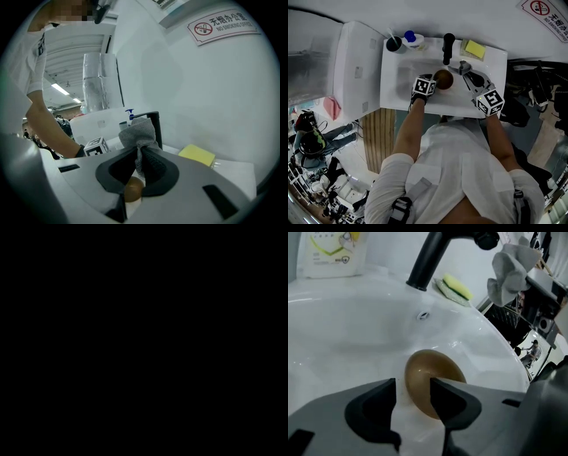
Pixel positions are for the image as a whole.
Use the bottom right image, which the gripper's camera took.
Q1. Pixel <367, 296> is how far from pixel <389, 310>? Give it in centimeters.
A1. Estimated: 3.6 cm.

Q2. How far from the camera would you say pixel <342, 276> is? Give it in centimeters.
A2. It's roughly 5.6 cm from the lens.

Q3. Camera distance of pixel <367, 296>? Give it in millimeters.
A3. 79 mm or so.

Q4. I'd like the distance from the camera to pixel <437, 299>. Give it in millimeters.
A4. I'd say 158 mm.

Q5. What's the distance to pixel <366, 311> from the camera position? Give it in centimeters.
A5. Maybe 8.8 cm.

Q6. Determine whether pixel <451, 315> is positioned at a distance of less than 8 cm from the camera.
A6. No.

